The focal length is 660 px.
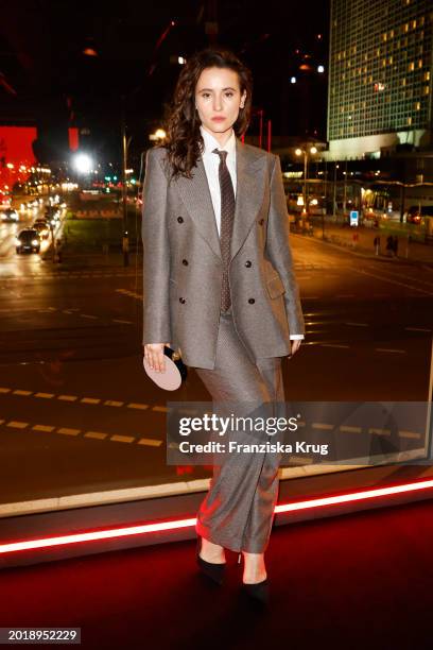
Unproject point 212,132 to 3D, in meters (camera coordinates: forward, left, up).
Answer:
(2.71, 0.02, 0.79)

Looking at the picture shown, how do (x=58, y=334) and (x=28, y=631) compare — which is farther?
(x=58, y=334)

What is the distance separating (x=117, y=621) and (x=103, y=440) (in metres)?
4.40

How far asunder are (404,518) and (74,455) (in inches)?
152

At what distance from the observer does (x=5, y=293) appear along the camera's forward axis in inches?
863

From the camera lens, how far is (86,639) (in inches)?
98.2

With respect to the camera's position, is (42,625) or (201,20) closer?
(42,625)

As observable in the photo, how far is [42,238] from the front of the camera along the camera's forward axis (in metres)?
50.0

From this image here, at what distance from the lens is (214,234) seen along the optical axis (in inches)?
103

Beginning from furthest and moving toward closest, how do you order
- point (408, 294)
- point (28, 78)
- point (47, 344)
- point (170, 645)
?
point (408, 294) > point (47, 344) > point (28, 78) > point (170, 645)

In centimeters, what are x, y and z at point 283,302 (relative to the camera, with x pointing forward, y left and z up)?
(288, -29, 10)

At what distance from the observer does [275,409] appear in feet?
9.16

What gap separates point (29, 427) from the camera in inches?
295

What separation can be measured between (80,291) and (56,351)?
10.7 m

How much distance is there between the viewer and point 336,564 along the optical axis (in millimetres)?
3033

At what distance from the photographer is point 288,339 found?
2.78m

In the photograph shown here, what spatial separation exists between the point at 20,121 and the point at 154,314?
1263 centimetres

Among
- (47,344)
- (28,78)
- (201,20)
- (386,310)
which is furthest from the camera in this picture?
(386,310)

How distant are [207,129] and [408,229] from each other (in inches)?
2161

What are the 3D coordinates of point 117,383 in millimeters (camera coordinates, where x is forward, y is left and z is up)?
(9766, 1467, -871)

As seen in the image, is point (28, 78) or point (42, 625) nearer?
point (42, 625)

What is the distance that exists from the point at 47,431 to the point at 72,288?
17.2m

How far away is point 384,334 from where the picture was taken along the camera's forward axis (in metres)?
14.5
